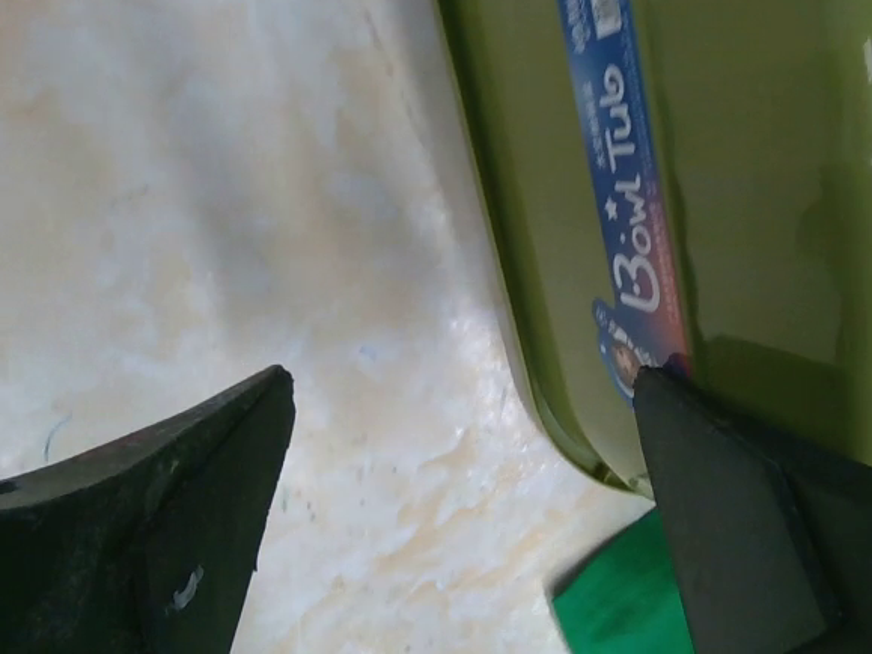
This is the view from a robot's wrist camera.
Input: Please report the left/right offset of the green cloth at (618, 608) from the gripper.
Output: 2.5 inches right
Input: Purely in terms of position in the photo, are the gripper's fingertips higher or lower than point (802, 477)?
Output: higher
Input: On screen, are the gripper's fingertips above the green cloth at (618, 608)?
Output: yes
